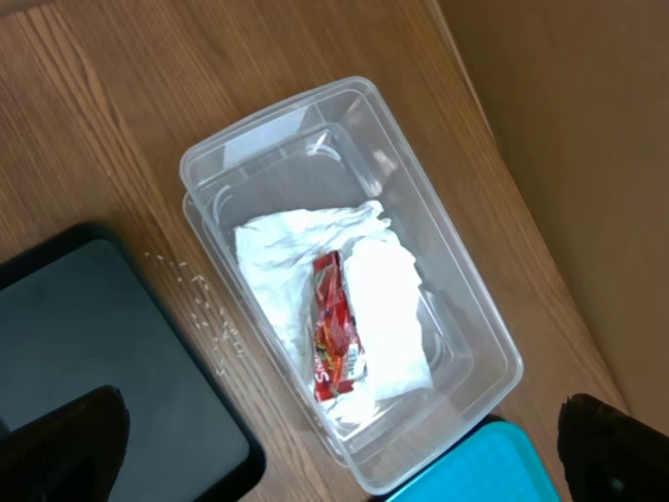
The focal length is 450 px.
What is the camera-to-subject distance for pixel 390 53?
1.713 feet

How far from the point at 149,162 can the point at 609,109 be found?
1.449 feet

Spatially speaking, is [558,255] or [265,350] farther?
[558,255]

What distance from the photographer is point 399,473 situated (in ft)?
1.20

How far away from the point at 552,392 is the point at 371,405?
25.0 cm

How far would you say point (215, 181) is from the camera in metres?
0.44

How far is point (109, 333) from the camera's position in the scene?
405 mm

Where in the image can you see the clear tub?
(304,140)

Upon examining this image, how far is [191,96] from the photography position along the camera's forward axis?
449 millimetres

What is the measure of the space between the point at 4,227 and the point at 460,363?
45.8cm

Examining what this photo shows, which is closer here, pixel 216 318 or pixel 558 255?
pixel 216 318

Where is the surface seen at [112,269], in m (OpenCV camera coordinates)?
(-0.199, 0.017, 0.410)

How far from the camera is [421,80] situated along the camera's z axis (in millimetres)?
531

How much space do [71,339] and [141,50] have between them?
0.28 metres

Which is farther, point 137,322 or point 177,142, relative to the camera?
point 177,142

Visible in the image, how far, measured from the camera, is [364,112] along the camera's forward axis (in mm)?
413

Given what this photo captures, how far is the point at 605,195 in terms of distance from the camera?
468 mm

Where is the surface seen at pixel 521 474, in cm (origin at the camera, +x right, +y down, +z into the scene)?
(21.9, 26.1, 51.7)
